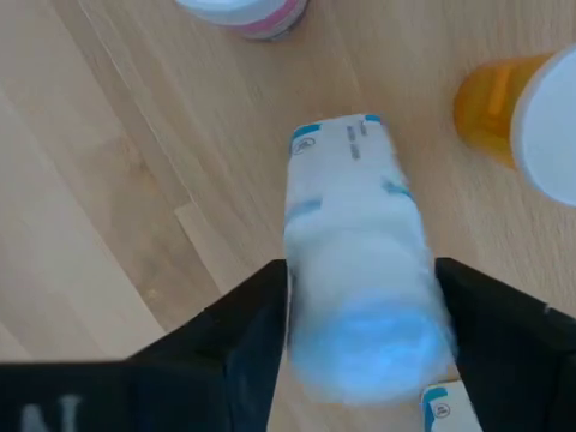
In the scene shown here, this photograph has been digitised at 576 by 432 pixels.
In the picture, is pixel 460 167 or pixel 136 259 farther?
pixel 136 259

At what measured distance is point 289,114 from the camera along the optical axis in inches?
6.44

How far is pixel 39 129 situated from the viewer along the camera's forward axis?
0.221m

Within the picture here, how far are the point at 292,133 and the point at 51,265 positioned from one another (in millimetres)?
179

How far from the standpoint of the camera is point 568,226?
0.557ft

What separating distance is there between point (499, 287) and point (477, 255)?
0.105m

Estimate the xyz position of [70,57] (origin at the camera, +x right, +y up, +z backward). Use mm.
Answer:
(-111, 81, -208)

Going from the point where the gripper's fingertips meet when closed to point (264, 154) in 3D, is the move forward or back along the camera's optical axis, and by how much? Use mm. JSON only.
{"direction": "forward", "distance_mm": 62}

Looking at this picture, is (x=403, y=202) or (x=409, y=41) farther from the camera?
(x=409, y=41)

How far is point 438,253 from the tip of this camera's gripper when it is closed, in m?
0.088

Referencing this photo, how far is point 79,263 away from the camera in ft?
0.808

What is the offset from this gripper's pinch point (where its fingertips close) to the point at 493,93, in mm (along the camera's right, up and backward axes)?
(50, 60, -19)

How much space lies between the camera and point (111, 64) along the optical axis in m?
0.207

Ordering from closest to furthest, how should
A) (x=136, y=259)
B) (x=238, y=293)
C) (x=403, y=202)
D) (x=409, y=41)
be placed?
(x=238, y=293) → (x=403, y=202) → (x=409, y=41) → (x=136, y=259)

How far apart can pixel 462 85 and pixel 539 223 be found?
7.5 cm

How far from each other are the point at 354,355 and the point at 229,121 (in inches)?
4.58

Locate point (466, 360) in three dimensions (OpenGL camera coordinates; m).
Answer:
(0.040, -0.033, -0.085)

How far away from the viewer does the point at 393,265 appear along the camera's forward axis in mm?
88

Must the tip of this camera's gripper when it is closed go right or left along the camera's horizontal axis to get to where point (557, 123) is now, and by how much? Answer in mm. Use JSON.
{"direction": "right", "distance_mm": 50}

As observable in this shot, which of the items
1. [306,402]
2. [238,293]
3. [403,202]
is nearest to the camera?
[238,293]

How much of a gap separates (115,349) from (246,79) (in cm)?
20.2

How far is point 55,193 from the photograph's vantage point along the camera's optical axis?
0.233m

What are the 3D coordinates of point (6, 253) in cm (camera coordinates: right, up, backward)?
(-16.8, -2.3, -24.8)

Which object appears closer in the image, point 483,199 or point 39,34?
point 483,199

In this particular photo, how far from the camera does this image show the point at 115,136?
219 millimetres

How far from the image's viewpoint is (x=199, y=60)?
0.160 meters
